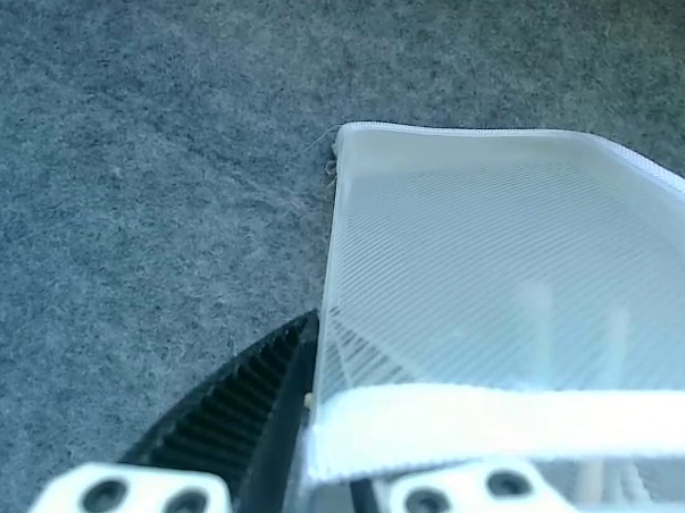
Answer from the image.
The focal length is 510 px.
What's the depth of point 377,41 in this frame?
11.0 inches

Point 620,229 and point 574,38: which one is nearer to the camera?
Point 620,229

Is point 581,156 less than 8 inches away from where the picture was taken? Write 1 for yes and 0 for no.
0

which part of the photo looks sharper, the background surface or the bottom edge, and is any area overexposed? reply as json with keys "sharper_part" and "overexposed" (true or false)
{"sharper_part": "background surface", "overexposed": true}

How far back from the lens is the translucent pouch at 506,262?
9.4 inches

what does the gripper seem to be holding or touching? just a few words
a white mesh pouch

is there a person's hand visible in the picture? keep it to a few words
no, no hand visible

